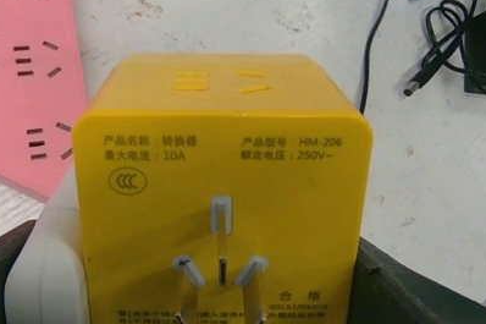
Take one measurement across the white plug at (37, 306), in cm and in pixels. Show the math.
Real size ≈ 1.8 cm
Endpoints: (6, 314), (86, 296)
Size in pixels = √((86 − 6)² + (314 − 296)²) = 82 px
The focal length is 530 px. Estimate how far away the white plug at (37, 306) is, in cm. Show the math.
Distance from the camera = focal length × real size / size in pixels = 530 × 1.8 / 82 = 11.6 cm
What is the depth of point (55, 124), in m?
0.26
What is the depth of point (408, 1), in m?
0.34
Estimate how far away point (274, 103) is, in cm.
10.7
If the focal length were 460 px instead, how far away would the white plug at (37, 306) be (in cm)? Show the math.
Distance from the camera = focal length × real size / size in pixels = 460 × 1.8 / 82 = 10.1 cm
